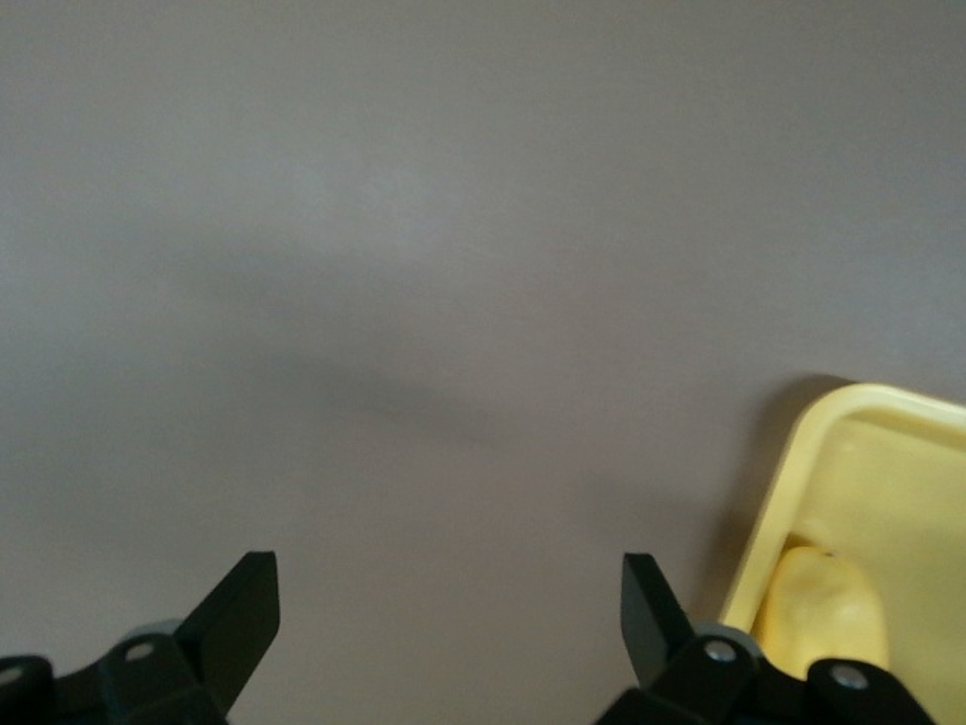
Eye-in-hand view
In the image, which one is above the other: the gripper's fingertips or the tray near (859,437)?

The tray near (859,437).

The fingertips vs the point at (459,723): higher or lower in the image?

Higher.

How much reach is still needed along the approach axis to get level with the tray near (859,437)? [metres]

Approximately 0.156 metres.

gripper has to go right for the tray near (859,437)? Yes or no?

Yes.

